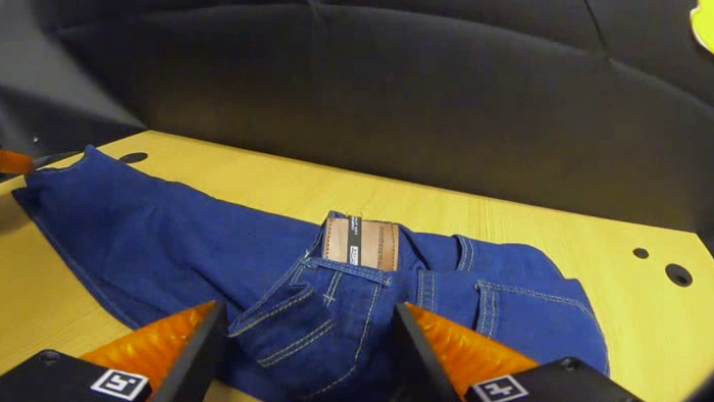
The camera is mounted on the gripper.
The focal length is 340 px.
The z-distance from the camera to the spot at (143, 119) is 567 mm.
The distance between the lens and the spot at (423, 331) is 131 mm.
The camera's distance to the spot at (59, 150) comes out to 551 mm.
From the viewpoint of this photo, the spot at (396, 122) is 410 mm away.
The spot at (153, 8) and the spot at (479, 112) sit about 510 mm from each other.
